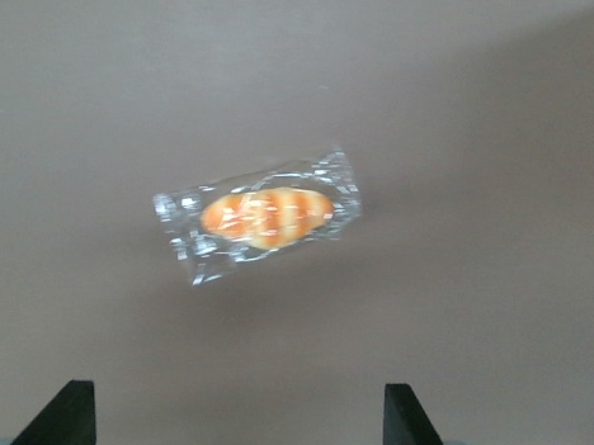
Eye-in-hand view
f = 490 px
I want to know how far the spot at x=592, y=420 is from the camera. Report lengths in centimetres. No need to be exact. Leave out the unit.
62
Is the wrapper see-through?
Yes, it's clear.
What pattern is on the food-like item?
Striped
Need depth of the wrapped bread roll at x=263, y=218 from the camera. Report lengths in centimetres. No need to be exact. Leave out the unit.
51
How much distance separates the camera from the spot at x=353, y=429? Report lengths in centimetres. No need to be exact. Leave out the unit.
60
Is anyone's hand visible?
No, there is no hand in view.
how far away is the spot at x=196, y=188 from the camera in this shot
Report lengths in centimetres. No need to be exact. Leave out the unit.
52
